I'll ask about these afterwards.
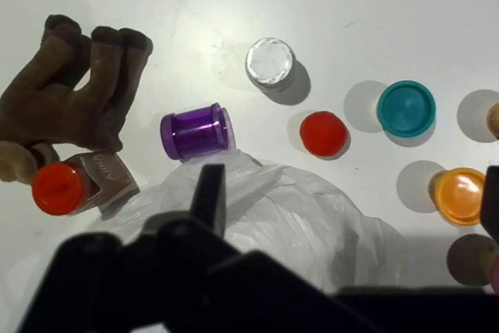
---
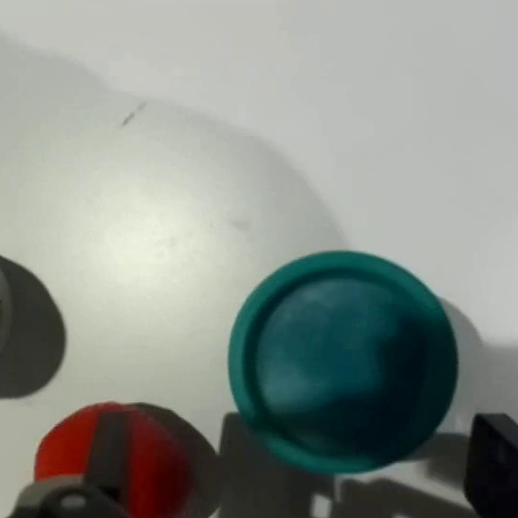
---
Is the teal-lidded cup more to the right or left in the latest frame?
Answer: right
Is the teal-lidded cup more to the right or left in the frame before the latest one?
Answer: right
